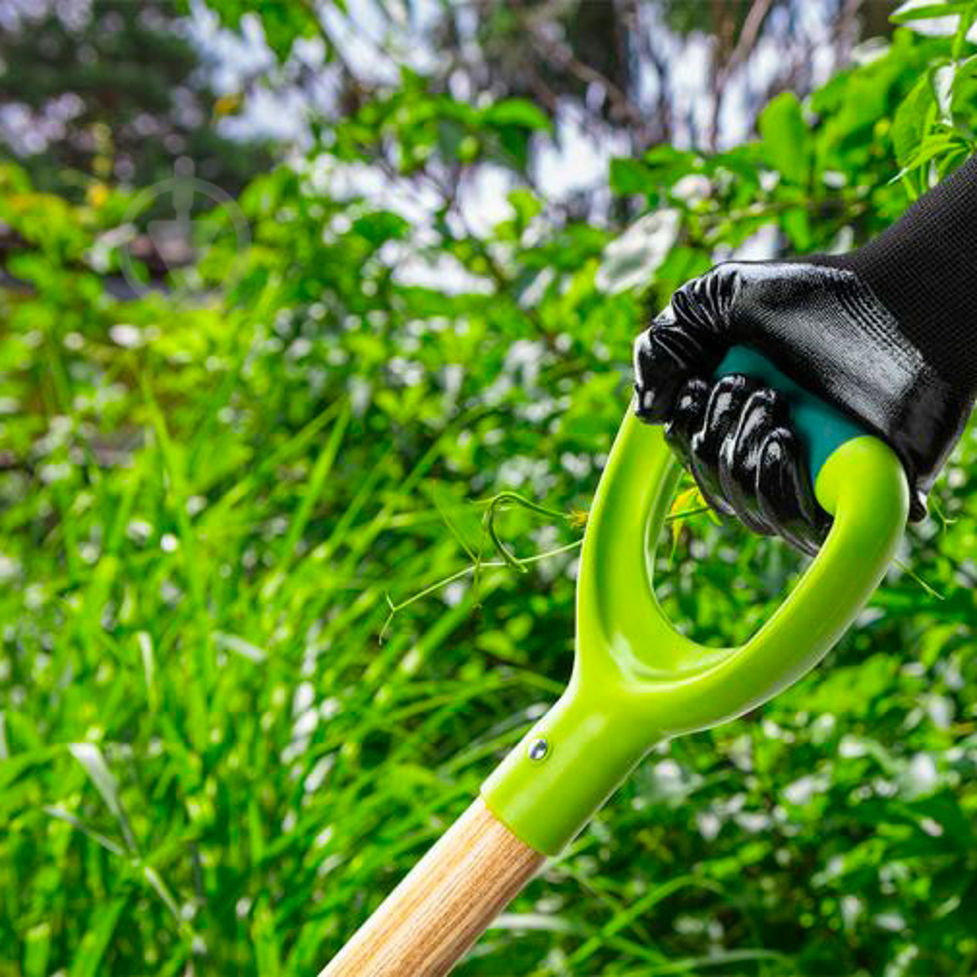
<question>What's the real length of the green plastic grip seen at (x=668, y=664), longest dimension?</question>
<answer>20.1 cm</answer>
